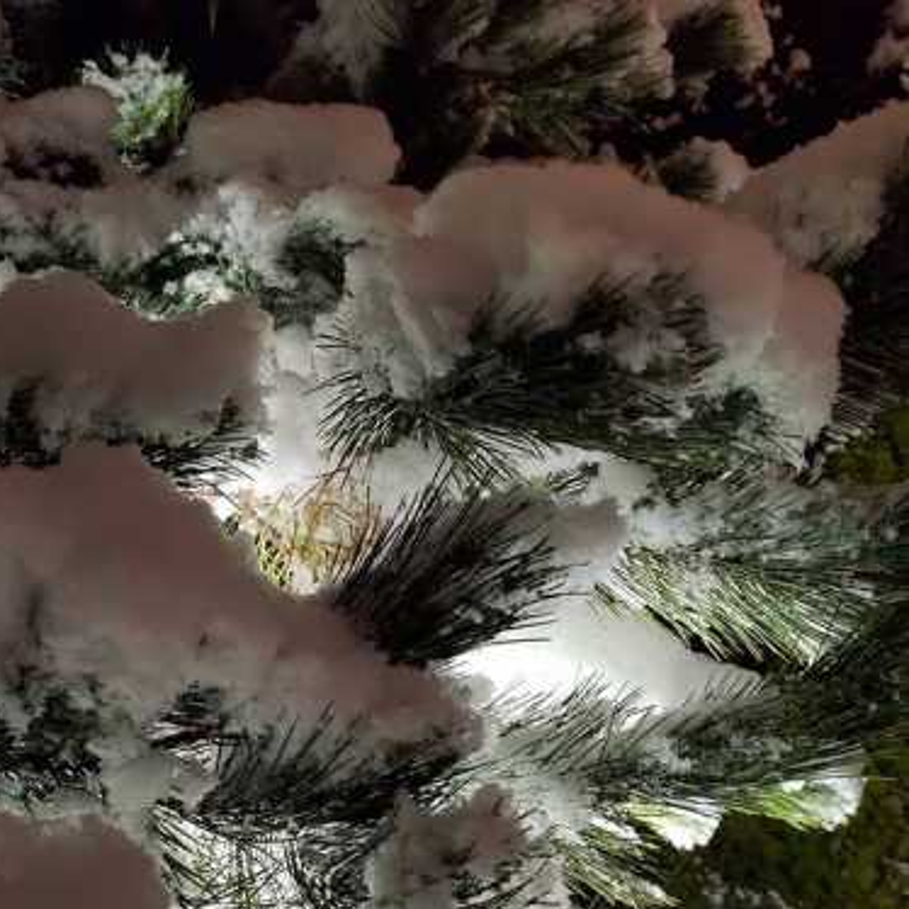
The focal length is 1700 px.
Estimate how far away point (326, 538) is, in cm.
121.8
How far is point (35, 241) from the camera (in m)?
1.363
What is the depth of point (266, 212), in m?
1.277
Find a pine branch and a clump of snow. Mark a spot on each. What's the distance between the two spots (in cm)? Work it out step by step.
Pine branch: pixel (555, 394), depth ≈ 103.1 cm
Clump of snow: pixel (582, 251), depth ≈ 99.3 cm
Difference in the image plane ≈ 8.1 cm
Depth difference = 103.1 - 99.3 = 3.8 cm
Distance = √(difference in the image plane² + depth difference²) = √(8.1² + 3.8²) = 8.9 cm
